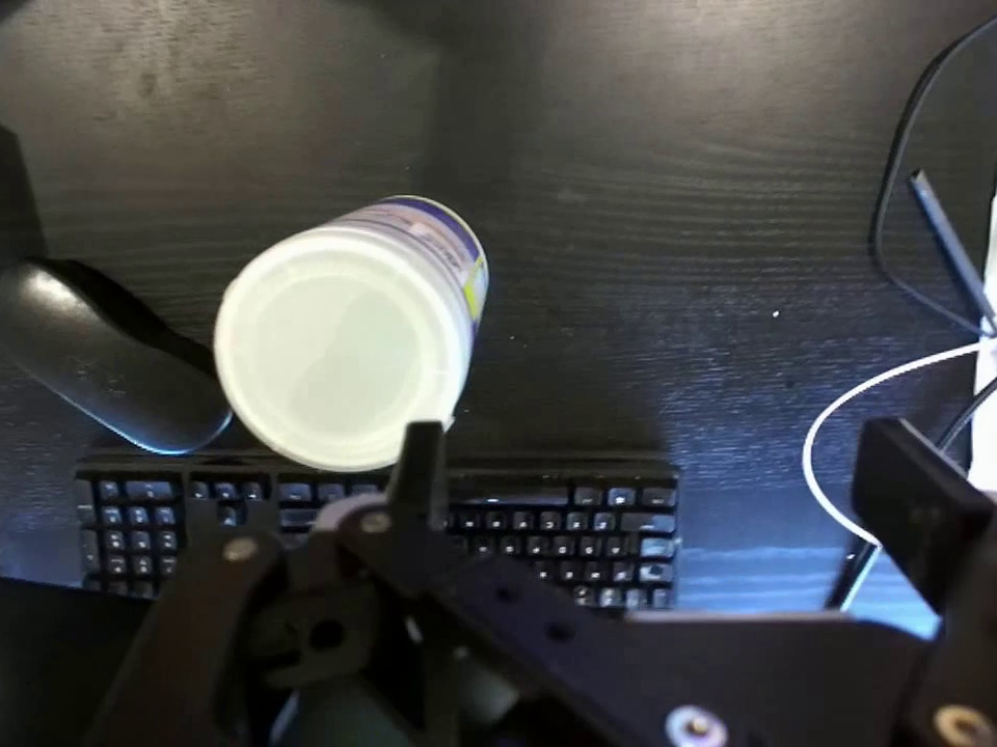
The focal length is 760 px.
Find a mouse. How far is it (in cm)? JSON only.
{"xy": [80, 333], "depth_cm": 49.8}
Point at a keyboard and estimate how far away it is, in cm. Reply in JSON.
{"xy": [578, 515], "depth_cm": 54.6}
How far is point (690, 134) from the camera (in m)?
0.496
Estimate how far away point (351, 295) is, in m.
0.314
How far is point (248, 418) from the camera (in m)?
0.335
